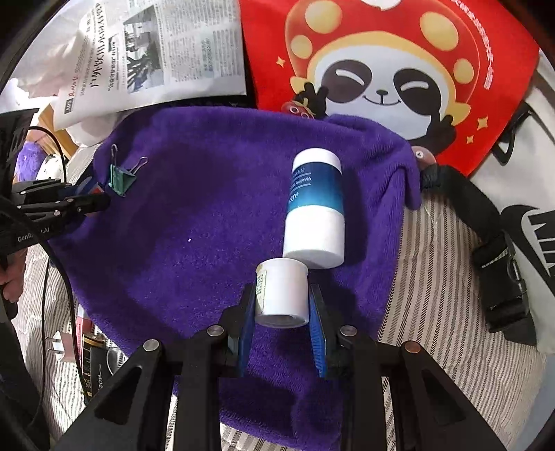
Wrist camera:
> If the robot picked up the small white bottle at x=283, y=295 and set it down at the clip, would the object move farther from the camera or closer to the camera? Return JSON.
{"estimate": "farther"}
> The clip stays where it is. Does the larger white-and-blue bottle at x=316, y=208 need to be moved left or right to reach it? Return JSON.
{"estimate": "left"}
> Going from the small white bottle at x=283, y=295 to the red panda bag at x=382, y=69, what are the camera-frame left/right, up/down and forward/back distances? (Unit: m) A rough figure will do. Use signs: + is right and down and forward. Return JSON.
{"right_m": 0.07, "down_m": -0.14, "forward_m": 0.01}
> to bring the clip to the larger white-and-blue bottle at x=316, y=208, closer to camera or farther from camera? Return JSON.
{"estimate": "closer"}
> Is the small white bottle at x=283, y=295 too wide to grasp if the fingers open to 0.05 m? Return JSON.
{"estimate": false}
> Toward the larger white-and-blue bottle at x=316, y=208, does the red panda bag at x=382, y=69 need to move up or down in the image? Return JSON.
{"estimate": "down"}
